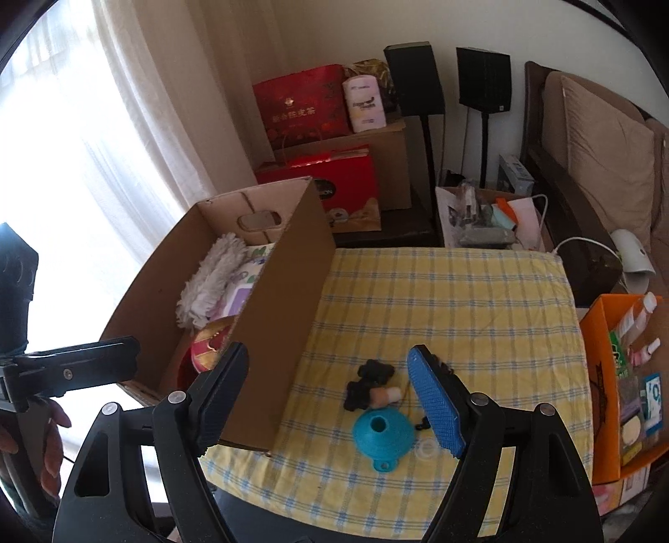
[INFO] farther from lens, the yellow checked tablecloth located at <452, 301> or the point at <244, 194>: the point at <244, 194>
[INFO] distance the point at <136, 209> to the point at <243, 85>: 16.7 in
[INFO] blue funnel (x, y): <383, 432>
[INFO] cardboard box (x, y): <289, 301>
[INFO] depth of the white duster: 16.1 in
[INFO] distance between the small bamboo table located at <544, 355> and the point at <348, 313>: not in view
